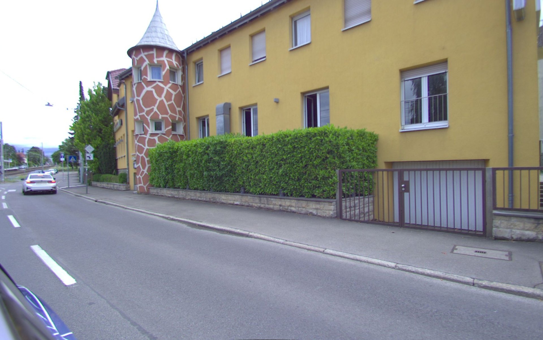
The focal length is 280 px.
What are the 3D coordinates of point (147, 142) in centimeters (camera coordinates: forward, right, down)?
(1602, -681, -149)

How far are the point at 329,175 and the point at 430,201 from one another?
3.69 meters

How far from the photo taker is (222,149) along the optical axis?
11.0 meters

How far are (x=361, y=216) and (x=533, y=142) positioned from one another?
455 cm

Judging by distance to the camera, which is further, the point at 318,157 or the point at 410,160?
the point at 410,160

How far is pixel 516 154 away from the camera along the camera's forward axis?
283 inches

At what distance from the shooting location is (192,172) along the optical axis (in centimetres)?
1266

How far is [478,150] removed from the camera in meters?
7.76

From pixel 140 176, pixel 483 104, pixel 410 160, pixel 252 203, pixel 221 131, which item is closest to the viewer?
pixel 483 104

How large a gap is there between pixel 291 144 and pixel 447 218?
5347mm

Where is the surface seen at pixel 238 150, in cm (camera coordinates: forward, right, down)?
(1041, -105, -66)

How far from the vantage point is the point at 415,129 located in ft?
29.6

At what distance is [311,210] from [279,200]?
4.04 feet

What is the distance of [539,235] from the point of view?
5.06m

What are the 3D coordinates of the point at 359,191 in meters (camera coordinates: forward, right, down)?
(8.92, 2.93, 0.68)

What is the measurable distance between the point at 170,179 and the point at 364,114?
9.53 meters

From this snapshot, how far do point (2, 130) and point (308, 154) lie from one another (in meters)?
57.3

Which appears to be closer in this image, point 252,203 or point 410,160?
point 410,160

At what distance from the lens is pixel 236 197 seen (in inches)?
419

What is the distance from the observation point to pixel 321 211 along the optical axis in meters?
8.09

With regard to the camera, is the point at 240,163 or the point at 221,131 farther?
the point at 221,131

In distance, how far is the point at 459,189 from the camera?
28.0 ft

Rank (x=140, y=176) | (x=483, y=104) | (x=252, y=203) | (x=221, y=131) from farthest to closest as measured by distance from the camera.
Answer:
(x=140, y=176) → (x=221, y=131) → (x=252, y=203) → (x=483, y=104)
